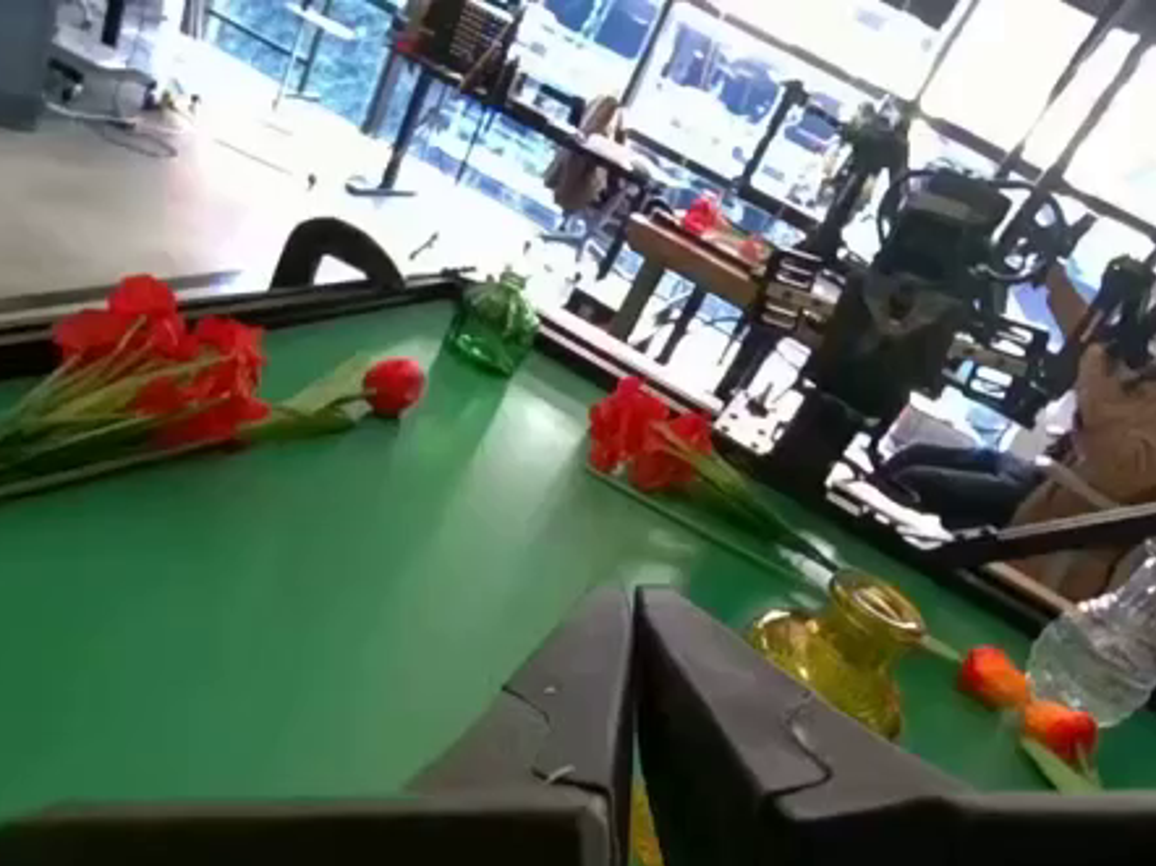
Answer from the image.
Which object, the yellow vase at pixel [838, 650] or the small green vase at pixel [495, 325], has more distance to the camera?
The small green vase

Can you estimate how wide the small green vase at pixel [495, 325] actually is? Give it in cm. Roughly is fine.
6 cm

